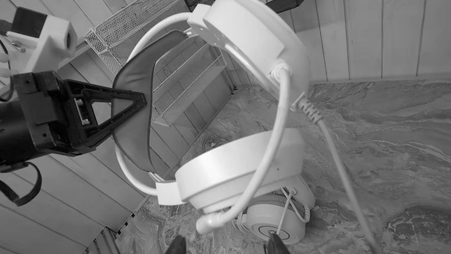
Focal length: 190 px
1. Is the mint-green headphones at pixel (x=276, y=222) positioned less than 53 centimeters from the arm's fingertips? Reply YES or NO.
YES
